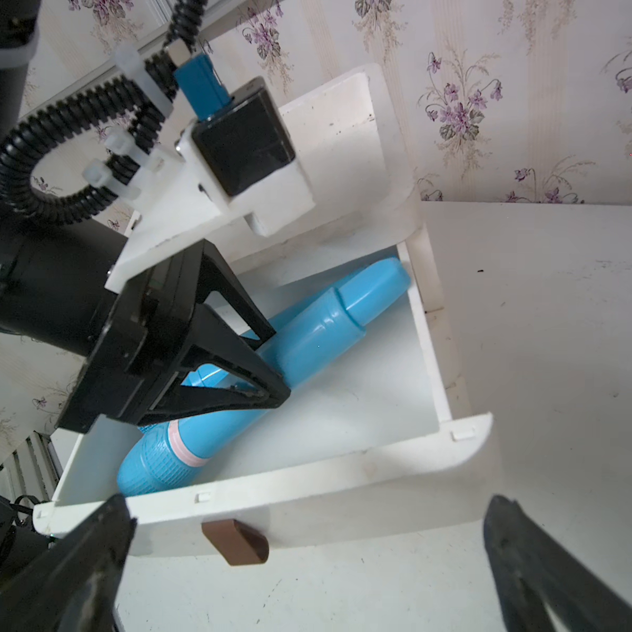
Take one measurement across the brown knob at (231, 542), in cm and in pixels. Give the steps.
Physical size ≈ 2.9 cm
Edge pixels: (211, 545), (267, 539)
Size in pixels = √((267 - 211)² + (545 - 539)²) = 56 px
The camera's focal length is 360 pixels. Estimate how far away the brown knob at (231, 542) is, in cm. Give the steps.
Depth = focal length × physical size / size in pixels = 360 × 2.9 / 56 = 18.6 cm
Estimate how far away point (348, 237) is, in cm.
21.4
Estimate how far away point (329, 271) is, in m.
0.240
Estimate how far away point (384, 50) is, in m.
0.549
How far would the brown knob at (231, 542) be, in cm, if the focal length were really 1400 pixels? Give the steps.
Depth = focal length × physical size / size in pixels = 1400 × 2.9 / 56 = 72.5 cm
